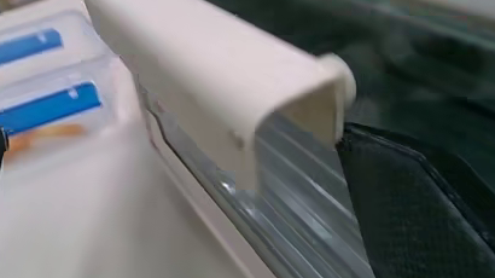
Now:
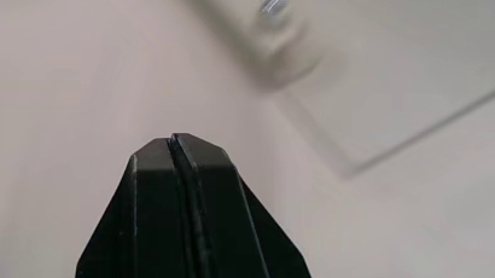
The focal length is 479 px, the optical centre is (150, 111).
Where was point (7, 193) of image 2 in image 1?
out of view
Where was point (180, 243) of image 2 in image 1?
on the gripper
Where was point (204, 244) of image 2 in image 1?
on the gripper
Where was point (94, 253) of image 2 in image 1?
on the gripper
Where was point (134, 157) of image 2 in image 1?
on the gripper
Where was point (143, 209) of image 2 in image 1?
on the gripper
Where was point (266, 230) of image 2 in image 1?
on the gripper
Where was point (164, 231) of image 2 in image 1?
on the gripper
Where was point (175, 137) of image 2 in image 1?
on the gripper
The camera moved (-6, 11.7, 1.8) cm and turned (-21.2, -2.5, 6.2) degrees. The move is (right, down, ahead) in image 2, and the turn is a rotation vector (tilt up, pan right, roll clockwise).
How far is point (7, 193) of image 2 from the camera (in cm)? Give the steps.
Same point in image 1: out of view, so can't triangulate
Estimated depth ≈ 19.2 cm
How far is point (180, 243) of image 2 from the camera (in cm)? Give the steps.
Same point in image 1: it moves with the camera, so can't triangulate
Estimated depth ≈ 6.4 cm
